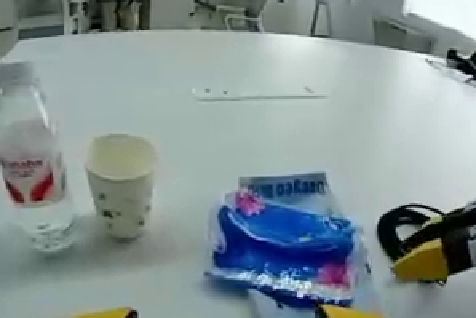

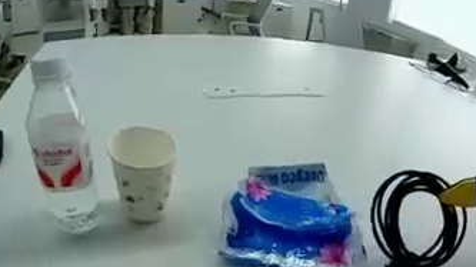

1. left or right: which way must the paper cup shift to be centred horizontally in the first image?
Right.
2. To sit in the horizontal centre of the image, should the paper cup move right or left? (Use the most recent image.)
Right.
